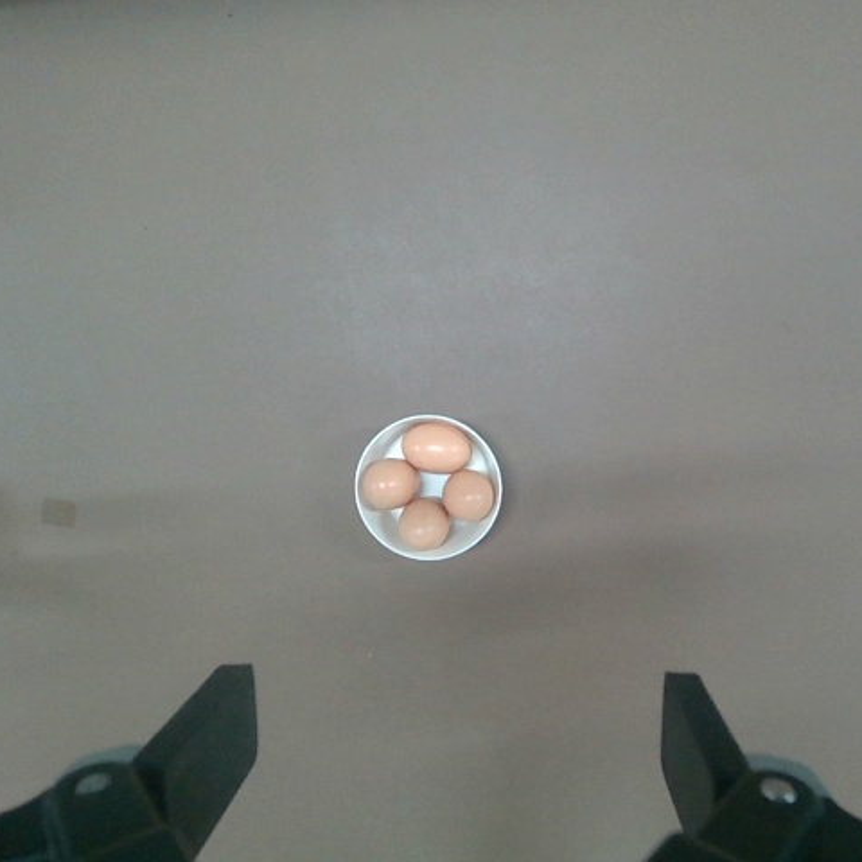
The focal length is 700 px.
What does the orange-brown egg at column 424, row 525 measure across? A rough figure will do. Tell me briefly. Answer: About 4 cm across.
